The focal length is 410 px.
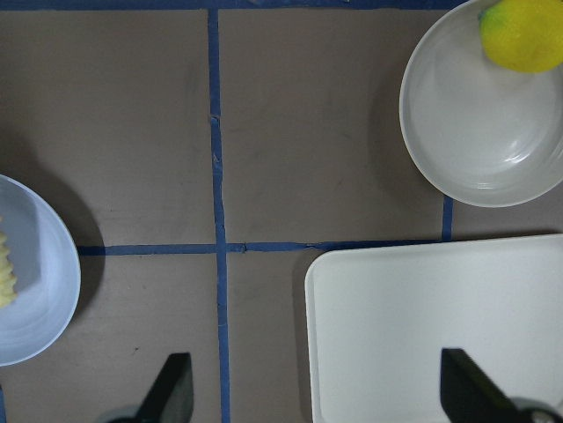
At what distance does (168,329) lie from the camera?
0.438 metres

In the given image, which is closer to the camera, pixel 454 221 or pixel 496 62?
pixel 496 62

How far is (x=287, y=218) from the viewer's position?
425 mm

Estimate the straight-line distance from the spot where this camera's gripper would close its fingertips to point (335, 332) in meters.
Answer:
0.296

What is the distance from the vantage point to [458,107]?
41.1cm

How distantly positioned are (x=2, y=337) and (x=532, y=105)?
0.598m

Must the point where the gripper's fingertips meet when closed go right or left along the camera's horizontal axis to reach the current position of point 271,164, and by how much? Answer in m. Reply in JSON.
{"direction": "left", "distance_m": 0.024}

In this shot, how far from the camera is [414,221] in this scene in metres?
0.431

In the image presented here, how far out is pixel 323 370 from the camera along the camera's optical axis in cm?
44.9

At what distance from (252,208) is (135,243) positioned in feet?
0.412

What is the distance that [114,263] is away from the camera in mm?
426

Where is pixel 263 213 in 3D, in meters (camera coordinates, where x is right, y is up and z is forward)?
(-0.021, -0.002, 0.423)

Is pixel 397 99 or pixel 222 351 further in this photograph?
pixel 222 351

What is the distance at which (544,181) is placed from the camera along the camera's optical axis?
1.347 feet

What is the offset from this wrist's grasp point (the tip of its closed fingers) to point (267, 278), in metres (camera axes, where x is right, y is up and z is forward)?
(-0.028, -0.013, 0.273)

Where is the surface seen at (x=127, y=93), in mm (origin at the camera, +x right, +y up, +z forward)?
(-153, 115, 400)

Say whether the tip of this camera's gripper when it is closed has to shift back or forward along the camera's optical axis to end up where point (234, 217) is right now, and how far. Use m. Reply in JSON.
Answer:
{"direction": "forward", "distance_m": 0.263}

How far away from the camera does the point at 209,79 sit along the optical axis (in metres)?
0.401

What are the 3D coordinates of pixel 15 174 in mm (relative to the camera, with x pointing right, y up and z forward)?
(-269, 38, 408)

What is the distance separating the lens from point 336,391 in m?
0.454

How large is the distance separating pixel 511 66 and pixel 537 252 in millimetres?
198

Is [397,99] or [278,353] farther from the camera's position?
[278,353]

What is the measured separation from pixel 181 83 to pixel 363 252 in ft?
0.824

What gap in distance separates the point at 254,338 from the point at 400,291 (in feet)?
0.543

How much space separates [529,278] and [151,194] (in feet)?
1.349
